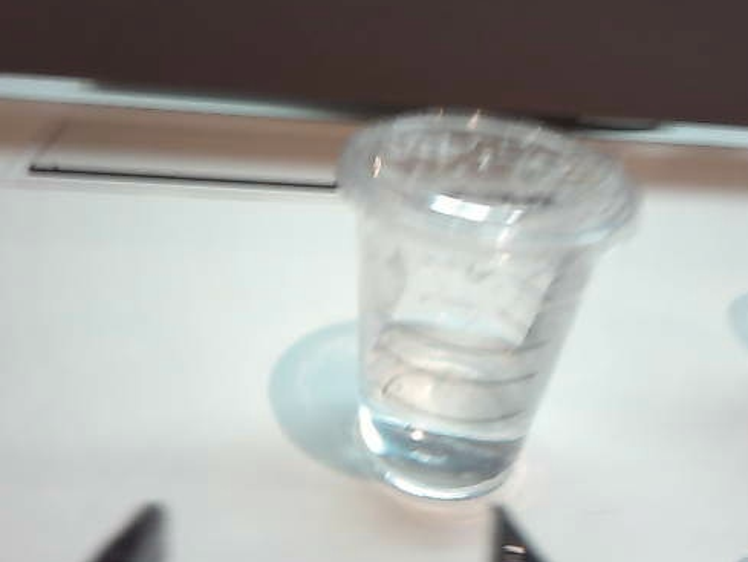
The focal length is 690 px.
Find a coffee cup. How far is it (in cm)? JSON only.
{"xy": [481, 299], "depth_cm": 20.8}
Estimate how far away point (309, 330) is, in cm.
34.6
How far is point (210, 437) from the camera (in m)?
0.277
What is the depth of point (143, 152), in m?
0.517
